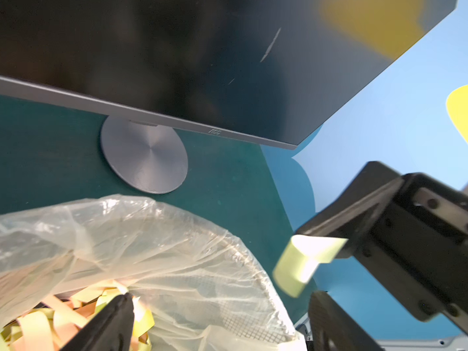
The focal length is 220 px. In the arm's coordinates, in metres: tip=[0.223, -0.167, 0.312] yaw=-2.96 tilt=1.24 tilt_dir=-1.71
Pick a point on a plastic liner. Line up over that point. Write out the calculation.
Plastic liner: at (116, 230)
Going straight down, the gripper lands at: (83, 325)
Offset right in the picture ≈ -0.038 m (as if seen from straight overhead; perspective puts the point's pixel right of the landing spot)
Offset up in the picture ≈ 0.030 m
Picture right, in the arm's axes = (cos(yaw), sin(yaw)) = (cos(-2.96), sin(-2.96)) = (-0.984, -0.181)
Picture up, in the arm's axes = (-sin(yaw), cos(yaw)) = (0.181, -0.984)
Move = offset right × picture right + offset up × picture up = -0.038 × (-0.984, -0.181) + 0.030 × (0.181, -0.984) = (0.043, -0.023) m
Target = tip + move = (0.223, -0.167) + (0.043, -0.023) = (0.266, -0.190) m
Distance to move = √(0.043² + (-0.023)²) = 0.049 m
Lined up already (within 0.02 m)? 0.049 ≥ 0.02, so no
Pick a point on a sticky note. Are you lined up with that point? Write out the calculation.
Sticky note: at (303, 261)
Going straight down, the gripper lands at: (83, 325)
Offset right in the picture ≈ 0.039 m
Offset up in the picture ≈ 0.017 m
Picture right, in the arm's axes = (cos(yaw), sin(yaw)) = (cos(-2.96), sin(-2.96)) = (-0.984, -0.181)
Picture up, in the arm's axes = (-sin(yaw), cos(yaw)) = (0.181, -0.984)
Move = offset right × picture right + offset up × picture up = 0.039 × (-0.984, -0.181) + 0.017 × (0.181, -0.984) = (-0.035, -0.024) m
Target = tip + move = (0.223, -0.167) + (-0.035, -0.024) = (0.188, -0.191) m
Distance to move = √((-0.035)² + (-0.024)²) = 0.042 m
Lined up (within 0.02 m)? 0.042 ≥ 0.02, so no
